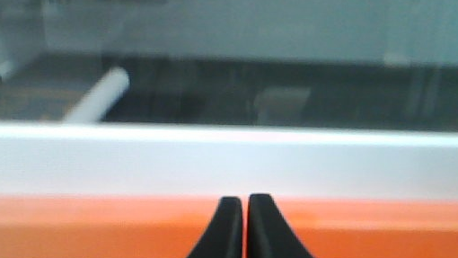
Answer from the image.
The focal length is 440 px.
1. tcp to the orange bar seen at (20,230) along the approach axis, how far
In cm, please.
about 7.3 centimetres
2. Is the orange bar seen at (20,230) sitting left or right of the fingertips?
left
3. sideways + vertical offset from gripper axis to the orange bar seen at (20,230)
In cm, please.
left 10.3 centimetres, then down 5.4 centimetres
